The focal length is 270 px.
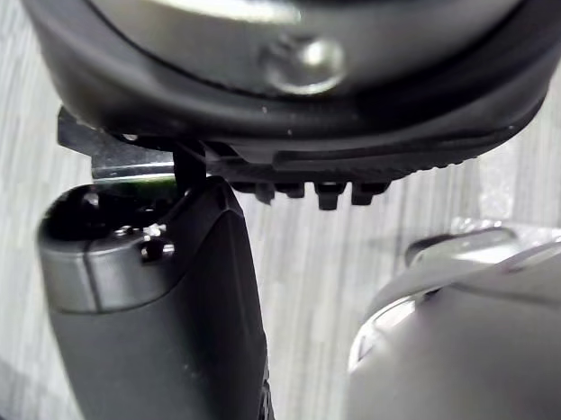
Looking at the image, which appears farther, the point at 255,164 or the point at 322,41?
the point at 255,164

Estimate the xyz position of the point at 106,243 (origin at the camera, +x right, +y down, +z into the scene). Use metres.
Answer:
(-0.029, 0.006, 0.046)

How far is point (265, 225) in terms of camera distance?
2.189ft

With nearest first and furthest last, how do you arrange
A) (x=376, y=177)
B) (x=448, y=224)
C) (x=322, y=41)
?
(x=322, y=41)
(x=376, y=177)
(x=448, y=224)

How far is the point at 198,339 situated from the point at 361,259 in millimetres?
569

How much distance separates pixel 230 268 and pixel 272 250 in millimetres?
602

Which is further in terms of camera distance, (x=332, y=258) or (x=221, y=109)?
(x=332, y=258)

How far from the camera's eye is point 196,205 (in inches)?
2.39

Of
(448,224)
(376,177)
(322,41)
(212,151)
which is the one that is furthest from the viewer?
(448,224)

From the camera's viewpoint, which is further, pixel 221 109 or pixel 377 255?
pixel 377 255

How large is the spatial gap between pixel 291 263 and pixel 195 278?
0.603 m

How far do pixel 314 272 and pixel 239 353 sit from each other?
0.573 m

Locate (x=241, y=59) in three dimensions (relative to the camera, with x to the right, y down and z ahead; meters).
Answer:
(-0.006, -0.024, 0.044)

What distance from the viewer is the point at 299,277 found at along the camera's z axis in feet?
2.104

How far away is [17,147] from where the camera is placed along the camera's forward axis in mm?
845

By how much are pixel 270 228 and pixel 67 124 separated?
0.605 metres

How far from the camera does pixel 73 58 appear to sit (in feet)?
0.141

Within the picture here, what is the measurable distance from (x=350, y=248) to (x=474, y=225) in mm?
236

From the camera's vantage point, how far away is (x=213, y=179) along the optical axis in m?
0.070

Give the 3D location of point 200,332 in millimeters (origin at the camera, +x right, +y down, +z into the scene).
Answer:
(-17, 26, 57)

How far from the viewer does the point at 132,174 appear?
0.194 feet

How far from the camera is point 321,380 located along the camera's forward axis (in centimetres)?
63.5

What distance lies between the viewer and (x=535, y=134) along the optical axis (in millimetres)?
484
